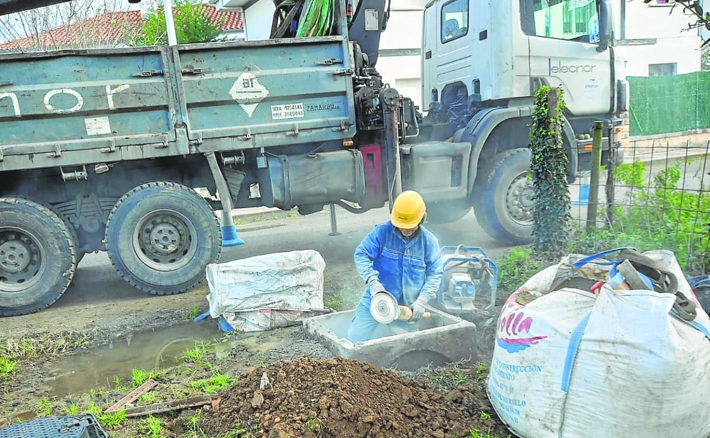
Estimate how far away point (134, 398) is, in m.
3.65
